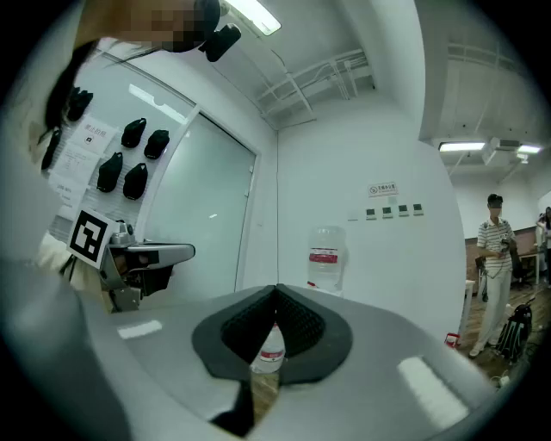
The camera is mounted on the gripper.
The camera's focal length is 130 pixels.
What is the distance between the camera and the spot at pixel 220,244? 1.194 m
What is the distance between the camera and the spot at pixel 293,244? 1.310 m
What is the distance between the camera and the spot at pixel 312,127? 1.650 m
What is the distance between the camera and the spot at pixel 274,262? 1.368 m
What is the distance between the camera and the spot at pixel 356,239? 0.982 m
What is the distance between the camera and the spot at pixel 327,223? 1.172 m
